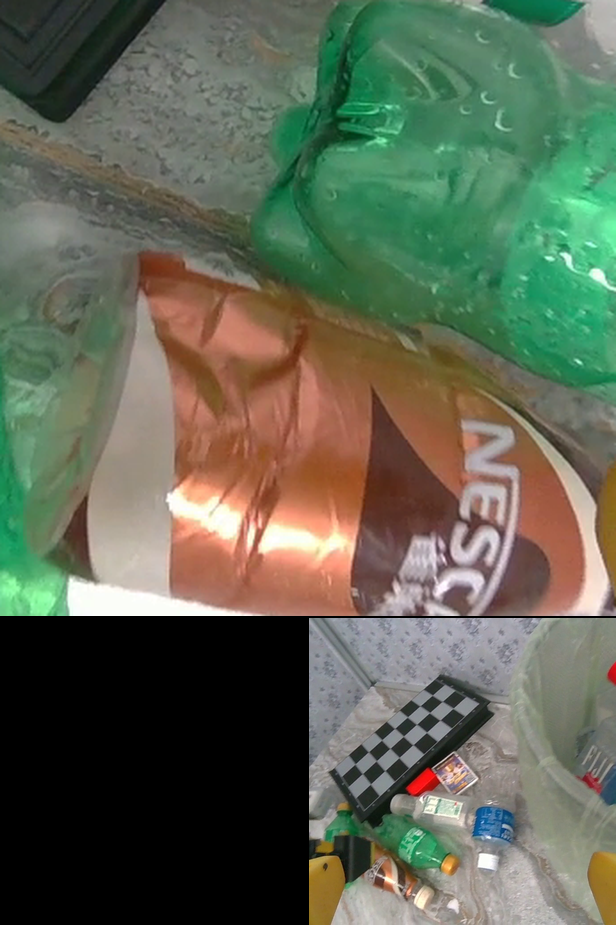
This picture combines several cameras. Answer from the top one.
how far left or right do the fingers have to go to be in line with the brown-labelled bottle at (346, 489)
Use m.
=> Right: 0.014 m
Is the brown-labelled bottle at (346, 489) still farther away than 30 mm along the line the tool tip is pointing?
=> No
